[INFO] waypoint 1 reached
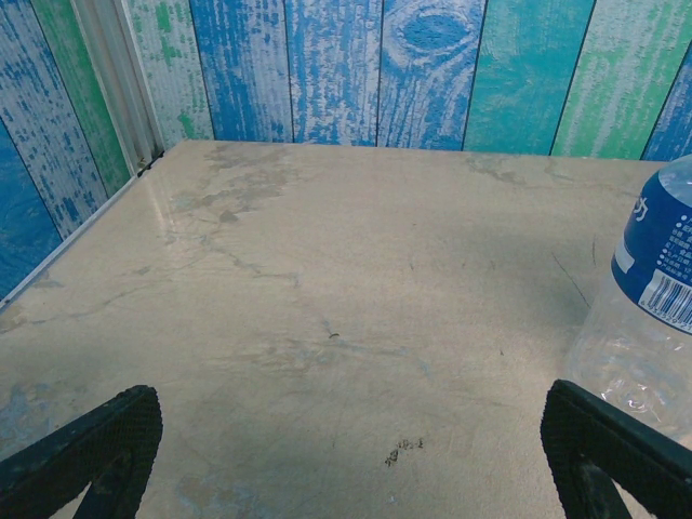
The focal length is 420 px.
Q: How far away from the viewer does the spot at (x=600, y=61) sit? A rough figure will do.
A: 40 cm.
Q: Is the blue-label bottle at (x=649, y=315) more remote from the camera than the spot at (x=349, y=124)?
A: nope
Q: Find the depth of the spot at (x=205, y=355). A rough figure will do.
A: Roughly 24 cm.
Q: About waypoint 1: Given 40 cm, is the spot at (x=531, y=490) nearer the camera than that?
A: yep
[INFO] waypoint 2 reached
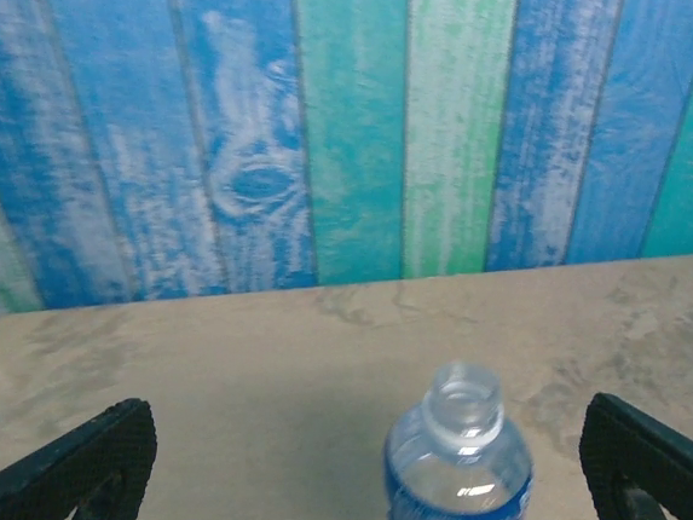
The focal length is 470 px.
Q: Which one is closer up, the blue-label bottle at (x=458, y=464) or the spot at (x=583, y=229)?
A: That's the blue-label bottle at (x=458, y=464).
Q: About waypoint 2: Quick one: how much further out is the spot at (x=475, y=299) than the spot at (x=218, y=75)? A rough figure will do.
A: by 7 cm
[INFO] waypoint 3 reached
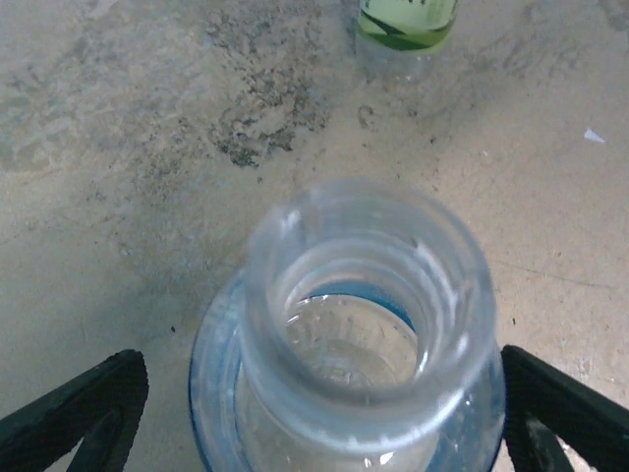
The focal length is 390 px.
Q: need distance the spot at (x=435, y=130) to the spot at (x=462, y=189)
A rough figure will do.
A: Best guess: 5 cm.
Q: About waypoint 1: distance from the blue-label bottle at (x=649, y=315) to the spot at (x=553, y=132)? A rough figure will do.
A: I get 32 cm.
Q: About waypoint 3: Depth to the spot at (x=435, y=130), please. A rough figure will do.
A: That's 25 cm.
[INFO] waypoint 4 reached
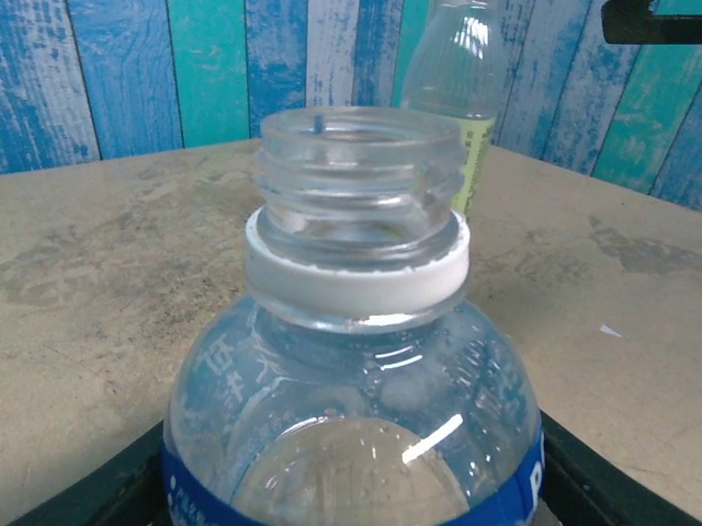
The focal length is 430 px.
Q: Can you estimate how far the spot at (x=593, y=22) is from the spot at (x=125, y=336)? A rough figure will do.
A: About 68 cm, straight-line.
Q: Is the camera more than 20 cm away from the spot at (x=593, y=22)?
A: yep
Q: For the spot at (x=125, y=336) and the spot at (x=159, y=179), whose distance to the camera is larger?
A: Probably the spot at (x=159, y=179).
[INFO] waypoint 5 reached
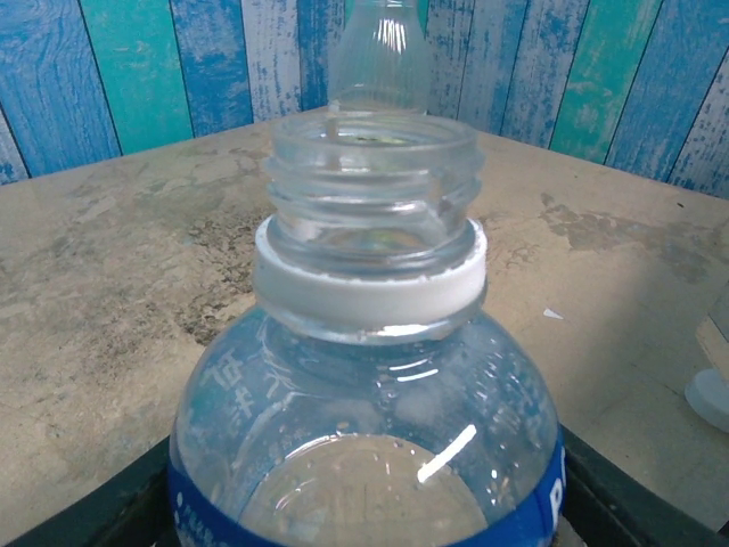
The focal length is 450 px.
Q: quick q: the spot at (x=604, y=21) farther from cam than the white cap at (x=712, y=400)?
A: yep
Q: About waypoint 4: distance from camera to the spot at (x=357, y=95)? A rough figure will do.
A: Around 69 cm.
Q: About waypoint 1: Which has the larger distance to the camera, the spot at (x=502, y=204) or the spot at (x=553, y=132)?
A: The farther one is the spot at (x=553, y=132).
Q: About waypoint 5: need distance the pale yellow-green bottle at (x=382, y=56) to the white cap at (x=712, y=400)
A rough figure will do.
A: That's roughly 26 cm.
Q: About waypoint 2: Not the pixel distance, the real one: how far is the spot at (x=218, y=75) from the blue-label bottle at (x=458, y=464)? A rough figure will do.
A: That's roughly 36 cm.
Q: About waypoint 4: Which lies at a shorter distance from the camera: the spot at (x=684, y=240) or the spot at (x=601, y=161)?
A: Going with the spot at (x=684, y=240).
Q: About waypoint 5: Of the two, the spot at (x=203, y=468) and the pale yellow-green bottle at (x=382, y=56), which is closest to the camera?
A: Looks like the spot at (x=203, y=468).
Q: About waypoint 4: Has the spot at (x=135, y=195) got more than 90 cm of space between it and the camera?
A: nope
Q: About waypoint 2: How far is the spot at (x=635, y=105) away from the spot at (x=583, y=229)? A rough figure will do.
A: My estimate is 14 cm.
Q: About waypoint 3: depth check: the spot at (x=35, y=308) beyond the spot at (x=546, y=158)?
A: nope
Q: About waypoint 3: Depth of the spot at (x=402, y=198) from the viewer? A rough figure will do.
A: I'd say 23 cm.
